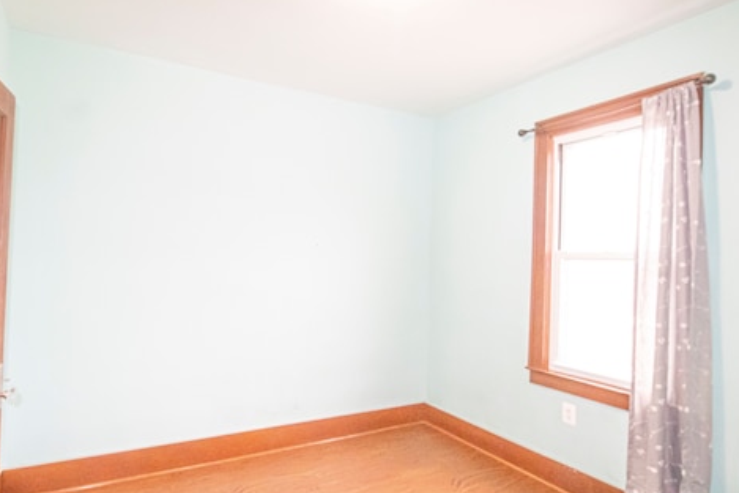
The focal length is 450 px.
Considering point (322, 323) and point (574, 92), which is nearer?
point (574, 92)

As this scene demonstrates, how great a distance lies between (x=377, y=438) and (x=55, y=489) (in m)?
2.04

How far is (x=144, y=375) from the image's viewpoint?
2761 millimetres

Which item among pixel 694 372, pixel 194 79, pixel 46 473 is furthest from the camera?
pixel 194 79

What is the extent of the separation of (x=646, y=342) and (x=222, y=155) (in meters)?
2.67

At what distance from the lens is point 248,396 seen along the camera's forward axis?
306 centimetres

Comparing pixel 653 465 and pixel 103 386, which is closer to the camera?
pixel 653 465

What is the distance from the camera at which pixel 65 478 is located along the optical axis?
2508mm

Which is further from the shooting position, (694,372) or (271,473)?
(271,473)

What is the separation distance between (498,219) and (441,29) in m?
1.37

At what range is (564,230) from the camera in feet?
9.48

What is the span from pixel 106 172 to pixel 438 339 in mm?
2650

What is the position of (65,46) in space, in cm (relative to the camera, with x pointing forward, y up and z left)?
(261, 112, 171)

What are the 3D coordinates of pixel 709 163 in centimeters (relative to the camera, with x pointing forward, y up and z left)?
(212, 38, -157)

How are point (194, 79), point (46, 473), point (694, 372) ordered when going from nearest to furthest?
point (694, 372) < point (46, 473) < point (194, 79)

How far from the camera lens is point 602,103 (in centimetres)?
259

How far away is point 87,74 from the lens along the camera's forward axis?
104 inches

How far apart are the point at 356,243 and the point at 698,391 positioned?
2299 mm

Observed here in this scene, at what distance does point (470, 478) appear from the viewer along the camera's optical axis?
9.13 ft

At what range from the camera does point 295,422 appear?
3.22 metres

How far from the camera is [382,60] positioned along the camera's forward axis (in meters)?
2.80

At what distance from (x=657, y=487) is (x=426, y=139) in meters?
2.86

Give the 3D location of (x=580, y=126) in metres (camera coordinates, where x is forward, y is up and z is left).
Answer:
(2.74, 0.71, -1.25)
